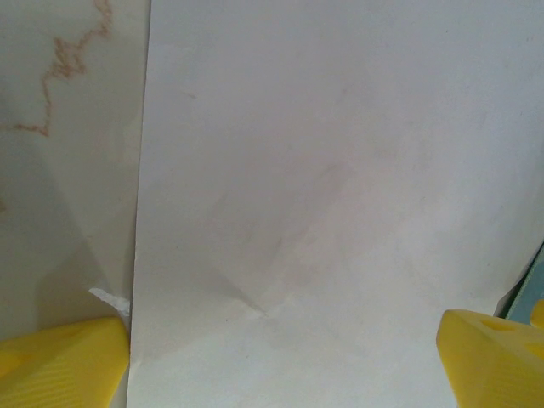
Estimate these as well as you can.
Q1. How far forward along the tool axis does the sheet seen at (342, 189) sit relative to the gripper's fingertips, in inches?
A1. 1.5 inches

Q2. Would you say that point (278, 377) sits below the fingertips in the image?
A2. yes

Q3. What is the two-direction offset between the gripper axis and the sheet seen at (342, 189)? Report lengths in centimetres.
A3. 2.2 centimetres to the right / 2.6 centimetres up

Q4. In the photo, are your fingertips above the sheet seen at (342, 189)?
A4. no

